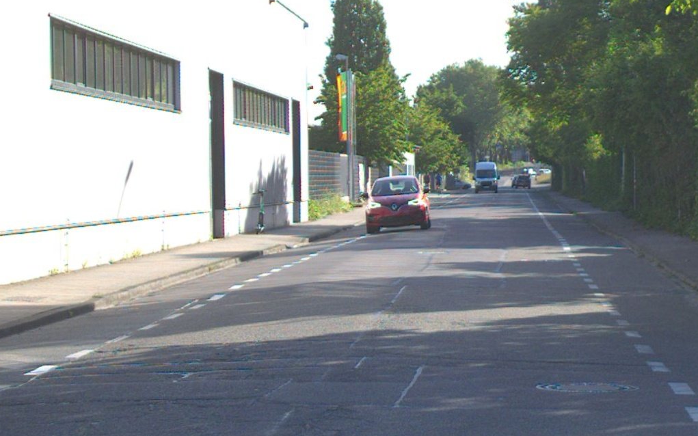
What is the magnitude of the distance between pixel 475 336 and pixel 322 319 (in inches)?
142

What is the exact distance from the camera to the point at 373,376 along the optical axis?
18314 millimetres

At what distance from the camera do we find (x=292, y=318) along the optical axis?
85.7ft

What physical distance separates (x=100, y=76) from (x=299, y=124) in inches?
1406

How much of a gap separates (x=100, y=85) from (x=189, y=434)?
89.7 ft

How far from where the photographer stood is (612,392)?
686 inches

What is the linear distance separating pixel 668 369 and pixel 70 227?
19.9 metres

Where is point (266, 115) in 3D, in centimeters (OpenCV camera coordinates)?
(-238, -291, 6734)

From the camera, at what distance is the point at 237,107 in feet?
201

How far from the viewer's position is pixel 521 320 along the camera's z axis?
25.4 meters

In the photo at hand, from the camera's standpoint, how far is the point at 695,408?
16337 millimetres

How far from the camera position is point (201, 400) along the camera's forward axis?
16.6 metres

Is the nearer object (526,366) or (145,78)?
(526,366)

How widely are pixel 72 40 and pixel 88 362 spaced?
60.7ft

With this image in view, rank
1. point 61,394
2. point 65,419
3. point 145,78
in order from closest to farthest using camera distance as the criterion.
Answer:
1. point 65,419
2. point 61,394
3. point 145,78

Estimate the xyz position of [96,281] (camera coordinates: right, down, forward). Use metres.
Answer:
(-3.86, 0.98, 35.93)

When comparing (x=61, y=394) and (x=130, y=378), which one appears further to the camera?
(x=130, y=378)

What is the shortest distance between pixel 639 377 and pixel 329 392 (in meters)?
3.11

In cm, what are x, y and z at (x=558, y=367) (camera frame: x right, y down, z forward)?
(174, 123, 1946)

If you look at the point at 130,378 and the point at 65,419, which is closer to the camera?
the point at 65,419

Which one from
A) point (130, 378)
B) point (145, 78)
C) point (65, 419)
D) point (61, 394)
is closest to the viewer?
point (65, 419)

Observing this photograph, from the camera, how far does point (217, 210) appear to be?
182ft

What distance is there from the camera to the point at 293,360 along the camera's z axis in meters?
19.9
